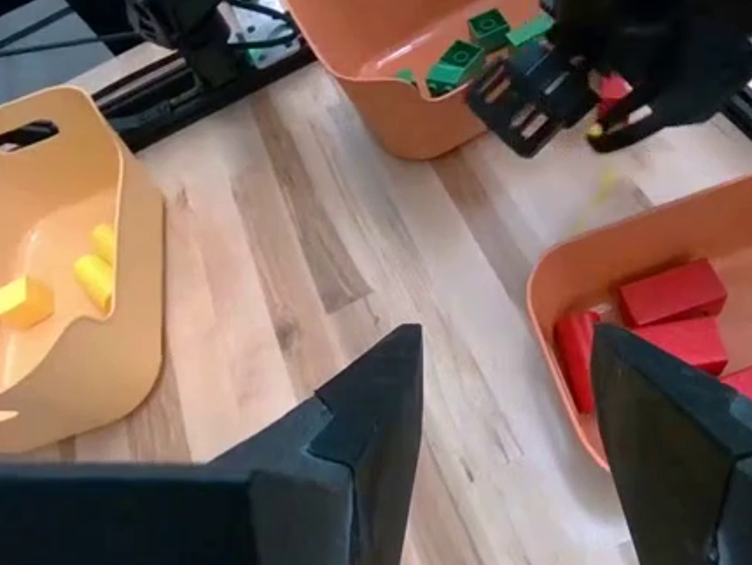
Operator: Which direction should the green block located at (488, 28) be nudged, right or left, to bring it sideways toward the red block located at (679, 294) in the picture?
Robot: Right.
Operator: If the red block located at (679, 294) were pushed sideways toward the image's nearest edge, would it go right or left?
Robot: Right.
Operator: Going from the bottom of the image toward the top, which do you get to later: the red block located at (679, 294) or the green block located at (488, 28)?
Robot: The green block.
